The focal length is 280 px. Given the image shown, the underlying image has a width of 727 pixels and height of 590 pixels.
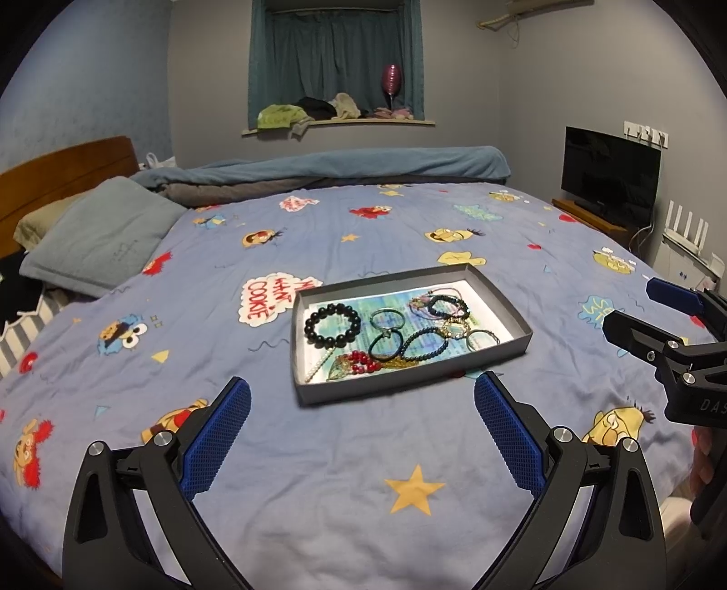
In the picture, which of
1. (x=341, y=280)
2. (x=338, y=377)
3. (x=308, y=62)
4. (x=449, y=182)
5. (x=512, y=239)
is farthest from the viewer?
(x=308, y=62)

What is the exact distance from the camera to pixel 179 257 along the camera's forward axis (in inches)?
24.14

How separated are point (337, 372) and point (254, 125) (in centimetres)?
227.1

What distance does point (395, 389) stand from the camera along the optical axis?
30.2cm

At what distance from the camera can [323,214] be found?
834mm

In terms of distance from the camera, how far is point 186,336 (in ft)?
1.245

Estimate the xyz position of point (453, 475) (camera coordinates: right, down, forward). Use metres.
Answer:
(0.082, 0.160, 0.209)

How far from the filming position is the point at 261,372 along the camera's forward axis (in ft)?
1.086

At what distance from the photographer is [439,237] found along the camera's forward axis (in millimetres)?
657

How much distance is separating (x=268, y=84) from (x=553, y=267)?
2.517 meters

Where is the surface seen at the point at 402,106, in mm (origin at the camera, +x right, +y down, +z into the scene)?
(372, -1829, 2174)

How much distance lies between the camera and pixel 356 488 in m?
0.207

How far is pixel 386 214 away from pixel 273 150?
171.9cm

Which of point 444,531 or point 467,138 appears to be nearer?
point 444,531

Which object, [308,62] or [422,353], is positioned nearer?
[422,353]

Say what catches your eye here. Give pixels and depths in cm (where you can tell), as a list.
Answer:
- black bead bracelet (332,325)
- wooden headboard (59,173)
- TV (609,177)
- red bead bracelet (361,362)
- folded blue blanket (341,166): 112.4 cm
- dark blue bead bracelet (425,344)

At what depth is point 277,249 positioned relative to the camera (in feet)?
2.076

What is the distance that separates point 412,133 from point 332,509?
2.535m
